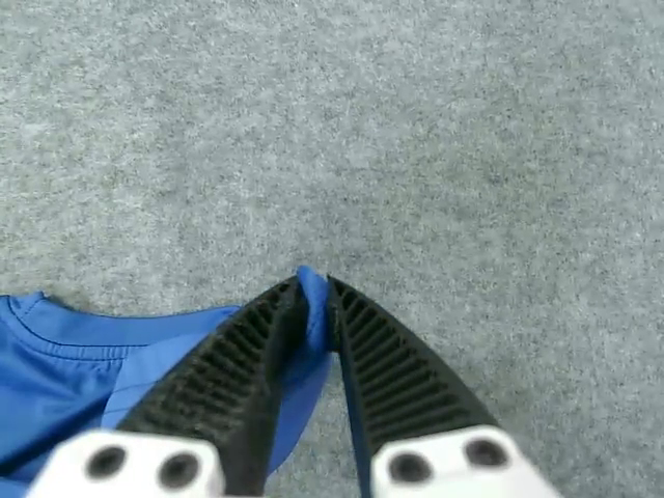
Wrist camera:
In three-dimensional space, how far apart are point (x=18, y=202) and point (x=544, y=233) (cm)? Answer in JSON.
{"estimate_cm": 31.1}
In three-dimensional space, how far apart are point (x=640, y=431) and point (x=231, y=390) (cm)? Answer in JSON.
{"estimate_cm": 28.1}
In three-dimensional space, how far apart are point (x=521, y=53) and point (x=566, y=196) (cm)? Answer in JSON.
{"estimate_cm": 9.8}
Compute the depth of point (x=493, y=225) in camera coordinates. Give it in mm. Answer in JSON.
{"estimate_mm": 287}
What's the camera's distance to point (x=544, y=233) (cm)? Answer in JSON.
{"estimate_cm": 28.8}
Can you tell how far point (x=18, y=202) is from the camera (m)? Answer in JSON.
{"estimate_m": 0.272}
